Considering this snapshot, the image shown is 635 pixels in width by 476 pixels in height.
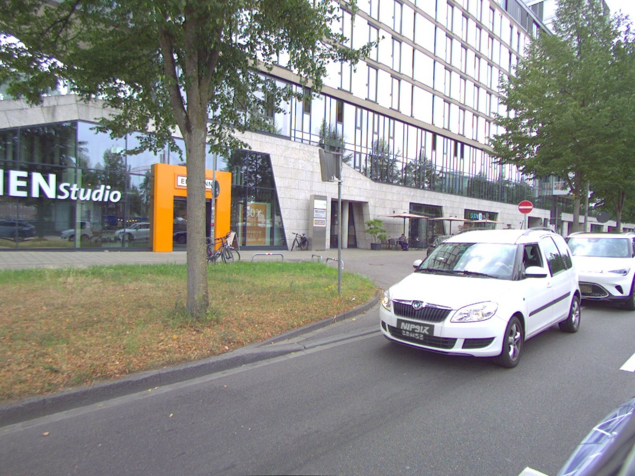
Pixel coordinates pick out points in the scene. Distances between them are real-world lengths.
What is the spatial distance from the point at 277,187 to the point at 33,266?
14889mm

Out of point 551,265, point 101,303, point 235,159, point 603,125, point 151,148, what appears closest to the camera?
point 551,265

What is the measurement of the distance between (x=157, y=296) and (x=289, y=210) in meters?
16.9

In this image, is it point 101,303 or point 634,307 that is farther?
point 634,307

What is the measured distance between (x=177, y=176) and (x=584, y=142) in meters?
18.0

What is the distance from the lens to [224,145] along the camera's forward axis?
28.6 ft

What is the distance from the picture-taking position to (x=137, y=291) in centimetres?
772

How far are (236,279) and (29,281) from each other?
4475 mm

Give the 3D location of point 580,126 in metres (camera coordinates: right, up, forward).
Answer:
(10.81, 4.43, 17.03)

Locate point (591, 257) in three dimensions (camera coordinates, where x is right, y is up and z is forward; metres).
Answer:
(6.00, -0.41, 9.14)

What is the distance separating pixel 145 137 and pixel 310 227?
17129 mm

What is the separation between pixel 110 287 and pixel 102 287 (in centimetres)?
17

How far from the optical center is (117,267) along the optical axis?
10.8 meters

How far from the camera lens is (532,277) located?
528 cm

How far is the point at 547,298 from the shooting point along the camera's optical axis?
5.45 m

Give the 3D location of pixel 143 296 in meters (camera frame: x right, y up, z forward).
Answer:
(-3.28, -1.06, 7.22)

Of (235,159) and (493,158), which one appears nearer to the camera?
(493,158)

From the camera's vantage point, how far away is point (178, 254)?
1665cm

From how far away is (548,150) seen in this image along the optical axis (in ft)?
65.7

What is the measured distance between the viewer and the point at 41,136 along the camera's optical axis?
949 inches

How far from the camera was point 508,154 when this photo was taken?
21.9 metres

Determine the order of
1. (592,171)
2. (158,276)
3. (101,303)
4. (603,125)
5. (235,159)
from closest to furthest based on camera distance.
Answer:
(101,303) → (158,276) → (603,125) → (592,171) → (235,159)

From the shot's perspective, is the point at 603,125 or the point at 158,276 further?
the point at 603,125
